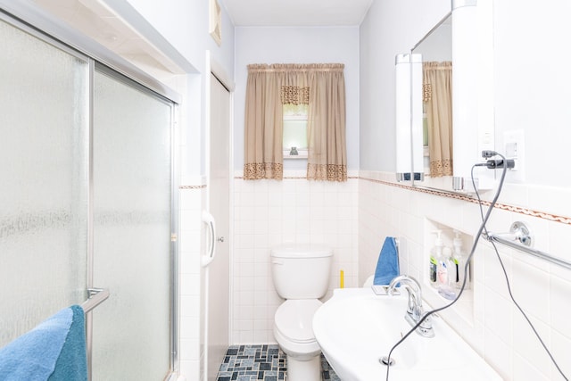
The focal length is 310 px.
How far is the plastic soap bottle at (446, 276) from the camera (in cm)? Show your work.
Endpoints: (446, 246), (447, 299)
Physical size ≈ 20.2 cm
Apparent size = √((447 − 446)² + (299 − 246)²) = 53 px
Distance = focal length × physical size ÷ apparent size = 310 × 20.2 ÷ 53 = 118.2 cm
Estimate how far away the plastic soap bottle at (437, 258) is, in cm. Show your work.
Endpoints: (437, 230), (437, 285)
Physical size ≈ 22.1 cm
Apparent size = 285 − 230 = 55 px
Distance = focal length × physical size ÷ apparent size = 310 × 22.1 ÷ 55 = 124.6 cm
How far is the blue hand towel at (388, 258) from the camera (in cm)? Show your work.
Endpoints: (392, 236), (384, 285)
Physical size ≈ 25.0 cm
Apparent size = √((392 − 384)² + (285 − 236)²) = 50 px
Distance = focal length × physical size ÷ apparent size = 310 × 25.0 ÷ 50 = 155.0 cm
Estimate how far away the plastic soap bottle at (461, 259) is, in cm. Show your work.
Endpoints: (461, 232), (466, 288)
Physical size ≈ 20.8 cm
Apparent size = √((466 − 461)² + (288 − 232)²) = 56 px
Distance = focal length × physical size ÷ apparent size = 310 × 20.8 ÷ 56 = 115.1 cm
